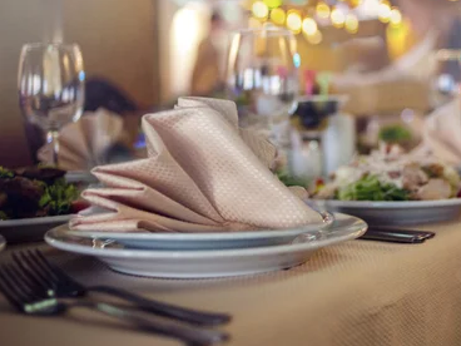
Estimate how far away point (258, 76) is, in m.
1.215
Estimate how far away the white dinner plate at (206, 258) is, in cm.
65.3
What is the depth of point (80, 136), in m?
1.480
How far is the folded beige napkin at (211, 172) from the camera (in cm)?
71.0
